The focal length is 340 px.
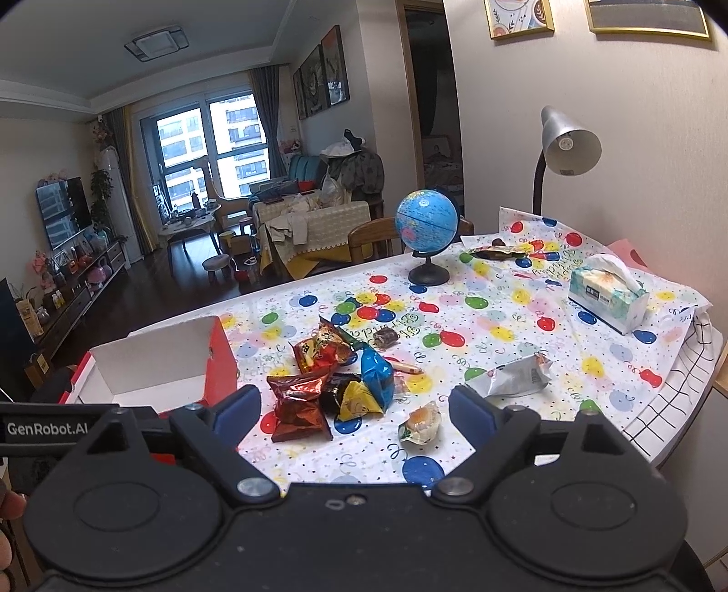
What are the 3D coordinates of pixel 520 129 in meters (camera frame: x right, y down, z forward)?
(0.576, -0.640, 0.974)

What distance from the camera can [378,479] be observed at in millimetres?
352

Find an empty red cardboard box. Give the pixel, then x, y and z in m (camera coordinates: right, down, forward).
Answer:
(221, 369), at (-0.196, 0.085, 0.460)

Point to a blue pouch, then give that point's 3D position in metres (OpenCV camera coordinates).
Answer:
(376, 376), at (0.024, 0.085, 0.433)

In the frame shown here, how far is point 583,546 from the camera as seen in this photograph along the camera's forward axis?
0.035m

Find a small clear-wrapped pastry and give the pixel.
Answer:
[421,423]

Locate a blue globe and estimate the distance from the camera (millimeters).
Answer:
(425, 221), 661 millimeters

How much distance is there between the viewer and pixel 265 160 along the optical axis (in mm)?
4625

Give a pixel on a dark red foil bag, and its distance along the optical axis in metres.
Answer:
(297,403), 0.407 metres

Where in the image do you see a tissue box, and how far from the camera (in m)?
(607, 297), 0.503 m

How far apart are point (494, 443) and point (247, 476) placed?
2.19 inches

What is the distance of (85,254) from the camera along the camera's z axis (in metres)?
2.913

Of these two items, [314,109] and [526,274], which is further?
[314,109]

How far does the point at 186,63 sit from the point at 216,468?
494.9cm

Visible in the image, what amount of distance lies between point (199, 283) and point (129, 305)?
0.778 m

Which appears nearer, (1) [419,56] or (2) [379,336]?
(2) [379,336]

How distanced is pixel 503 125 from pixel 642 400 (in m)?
1.078

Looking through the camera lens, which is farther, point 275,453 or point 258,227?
point 258,227

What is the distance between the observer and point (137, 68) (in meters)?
2.606

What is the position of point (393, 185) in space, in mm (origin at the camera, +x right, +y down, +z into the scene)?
(262, -907, 2334)

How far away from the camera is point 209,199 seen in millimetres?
4111

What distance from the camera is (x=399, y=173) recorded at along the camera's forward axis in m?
2.308

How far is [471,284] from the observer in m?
0.721
